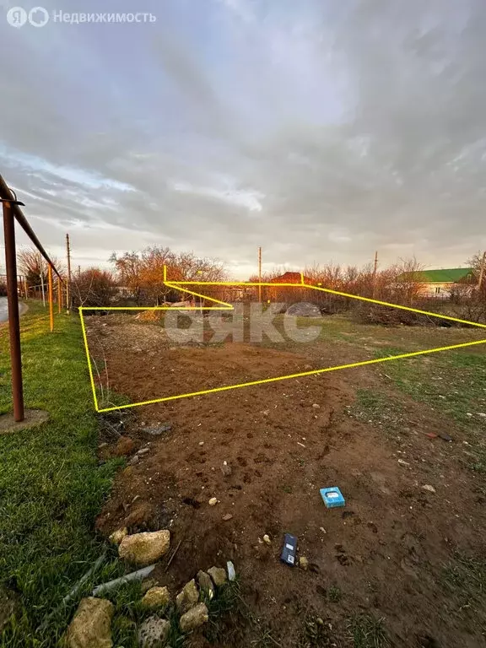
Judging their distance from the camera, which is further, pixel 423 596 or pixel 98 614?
pixel 423 596

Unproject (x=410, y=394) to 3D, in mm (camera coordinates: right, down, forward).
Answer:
(2604, 1095, 4227)

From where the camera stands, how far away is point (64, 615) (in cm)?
120

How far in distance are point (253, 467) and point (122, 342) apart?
604 cm

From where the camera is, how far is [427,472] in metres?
2.44

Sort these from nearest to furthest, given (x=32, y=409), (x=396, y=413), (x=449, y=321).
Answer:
(x=32, y=409)
(x=396, y=413)
(x=449, y=321)

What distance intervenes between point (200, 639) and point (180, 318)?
36.9 feet

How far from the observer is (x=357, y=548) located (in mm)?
1678

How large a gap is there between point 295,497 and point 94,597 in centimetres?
136

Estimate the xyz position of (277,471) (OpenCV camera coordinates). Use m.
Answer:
(0.30, 1.28, 2.37)

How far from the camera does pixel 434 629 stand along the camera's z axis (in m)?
1.29

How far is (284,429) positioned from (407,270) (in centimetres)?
1543

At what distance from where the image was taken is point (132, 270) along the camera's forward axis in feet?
65.4

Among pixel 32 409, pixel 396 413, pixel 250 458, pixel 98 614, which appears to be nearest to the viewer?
pixel 98 614

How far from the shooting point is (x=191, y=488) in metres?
2.11

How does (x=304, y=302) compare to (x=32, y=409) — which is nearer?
(x=32, y=409)

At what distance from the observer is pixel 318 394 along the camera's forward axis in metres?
4.16

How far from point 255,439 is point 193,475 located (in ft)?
2.64

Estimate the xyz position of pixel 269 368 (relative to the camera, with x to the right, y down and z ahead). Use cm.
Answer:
(53, 88, 543)

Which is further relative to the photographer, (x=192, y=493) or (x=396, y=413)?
(x=396, y=413)

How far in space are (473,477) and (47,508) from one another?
335 cm

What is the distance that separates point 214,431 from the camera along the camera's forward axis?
9.82ft

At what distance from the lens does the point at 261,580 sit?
4.78 ft
